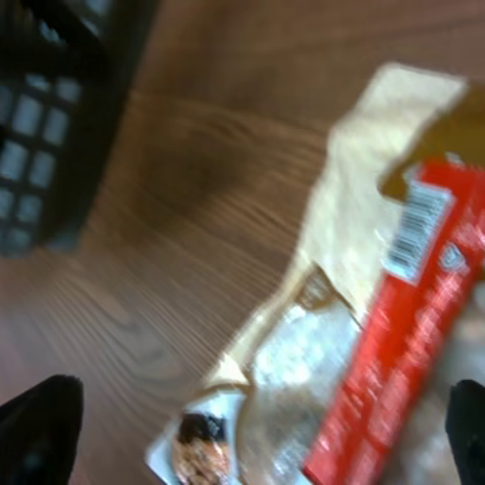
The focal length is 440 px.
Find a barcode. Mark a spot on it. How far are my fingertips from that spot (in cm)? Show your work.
Where the fingertips would meet: at (266, 401), depth ≈ 9.5 cm
Barcode: at (430, 200), depth ≈ 14.8 cm
Ahead = object depth − fingertip depth = 14.8 − 9.5 = 5.3 cm
Right of the fingertips ≈ 5.6 cm
Down from the fingertips ≈ -4.9 cm
Total distance = √(ahead² + right² + down²) = √(5.3² + 5.6² + (-4.9)²) = 9.1 cm
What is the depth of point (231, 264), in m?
0.259
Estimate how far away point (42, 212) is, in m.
0.362
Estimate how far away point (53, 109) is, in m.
0.341
